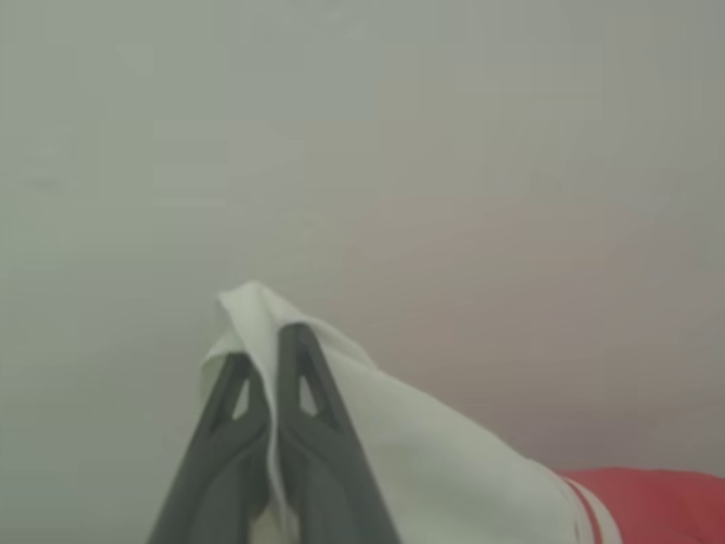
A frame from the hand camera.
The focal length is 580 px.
**What's the additional depth of the surface at (552, 409) compared with the surface at (316, 205) in m?**
0.075

**What's the additional depth of the surface at (694, 442) compared with the surface at (364, 11) in m?**
0.137

**What's the additional depth of the surface at (133, 525) compared with the surface at (711, 123) in m?**
0.083

**Length of the straight line joining the surface at (364, 11) and the surface at (316, 205) in m?**
0.087

